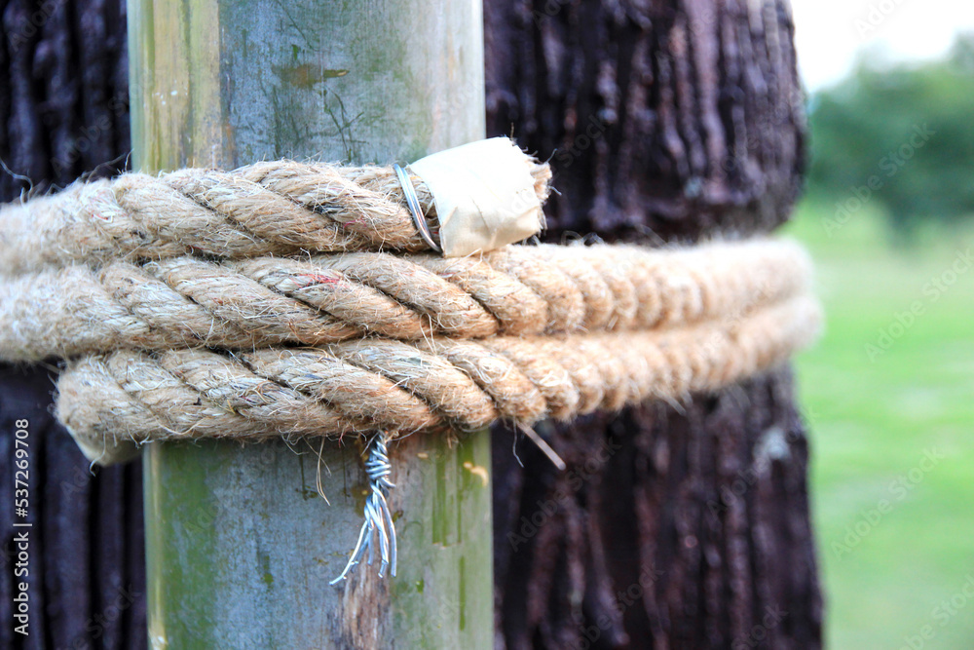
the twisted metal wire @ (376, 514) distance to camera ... 12.6 in
